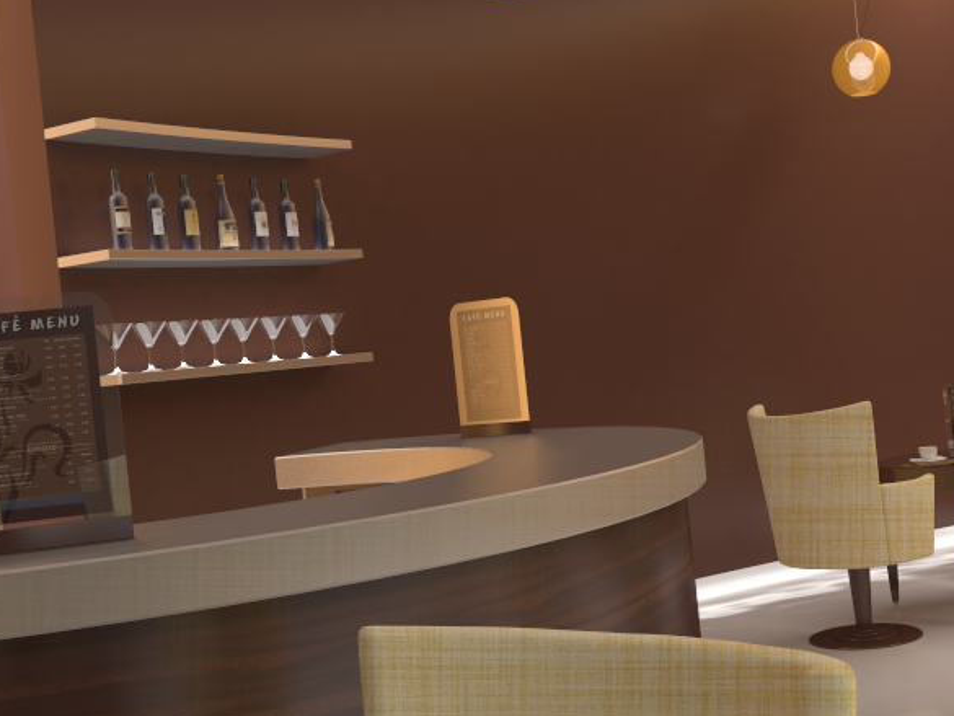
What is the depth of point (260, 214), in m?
5.598
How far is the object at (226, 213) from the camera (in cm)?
550.8
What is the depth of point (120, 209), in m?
5.029
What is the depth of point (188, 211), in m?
5.311
